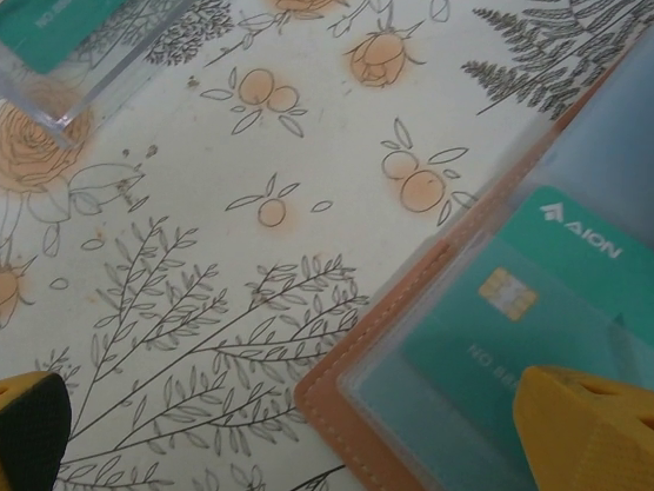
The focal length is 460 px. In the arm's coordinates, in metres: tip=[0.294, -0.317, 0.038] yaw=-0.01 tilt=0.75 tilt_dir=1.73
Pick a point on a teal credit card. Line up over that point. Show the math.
Teal credit card: at (551, 292)
Spot straight below the gripper: (308, 384)
Offset right in the picture ≈ 0.058 m
Offset up in the picture ≈ 0.020 m
Picture right, in the arm's axes = (cos(yaw), sin(yaw)) = (cos(-0.01), sin(-0.01)) = (1.000, -0.010)
Picture up, in the arm's axes = (-sin(yaw), cos(yaw)) = (0.010, 1.000)
Move = offset right × picture right + offset up × picture up = 0.058 × (1.000, -0.010) + 0.020 × (0.010, 1.000) = (0.058, 0.019) m
New position = tip + move = (0.294, -0.317) + (0.058, 0.019) = (0.352, -0.298) m
Length of the move = √(0.058² + 0.019²) = 0.061 m
Lined up already (within 0.02 m)? 0.061 ≥ 0.02, so no
